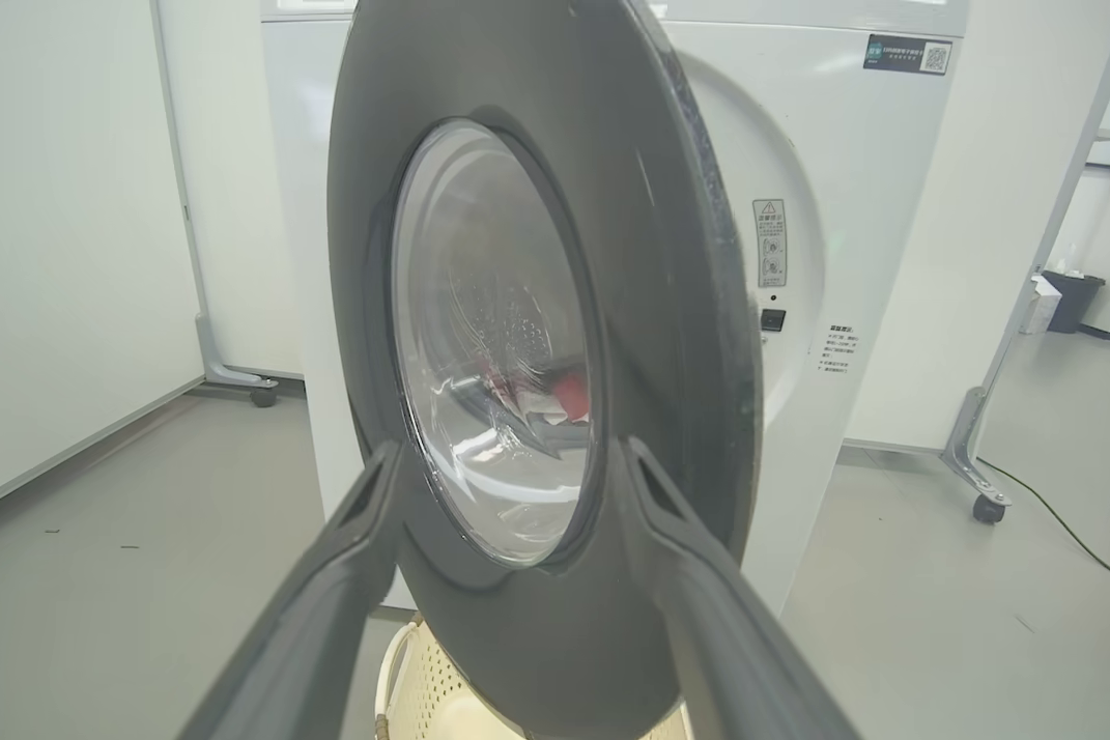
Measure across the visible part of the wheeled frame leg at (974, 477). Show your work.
True size ≈ 21.7 cm
Opposite edges: (960, 411), (985, 522)
Apparent size = √((985 - 960)² + (522 - 411)²) = 114 px
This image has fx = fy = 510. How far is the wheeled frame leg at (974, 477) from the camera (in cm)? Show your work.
Distance = focal length · true size / apparent size = 510 · 21.7 / 114 = 97.1 cm
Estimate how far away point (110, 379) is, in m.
0.963
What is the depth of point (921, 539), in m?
0.862
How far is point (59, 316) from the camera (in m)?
0.854
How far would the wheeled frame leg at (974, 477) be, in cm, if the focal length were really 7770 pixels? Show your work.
Distance = focal length · true size / apparent size = 7770 · 21.7 / 114 = 1479.0 cm
